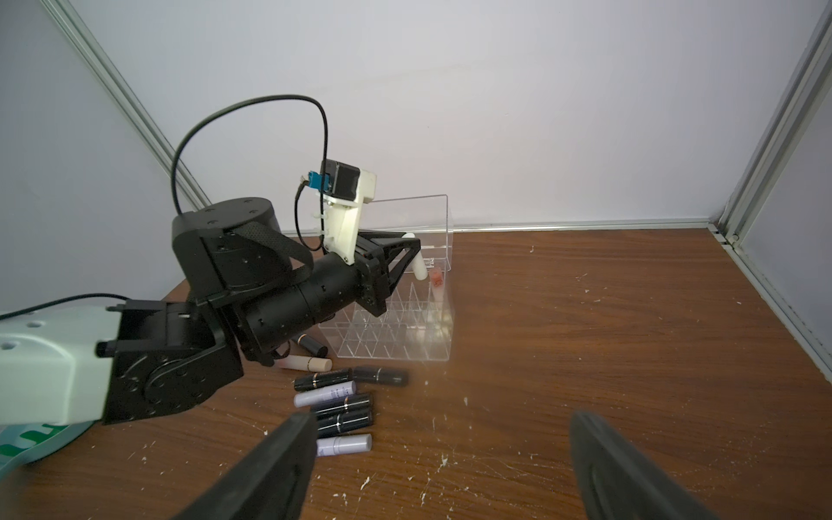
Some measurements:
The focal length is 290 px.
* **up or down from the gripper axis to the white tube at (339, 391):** down
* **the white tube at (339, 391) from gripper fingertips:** 34.8 cm
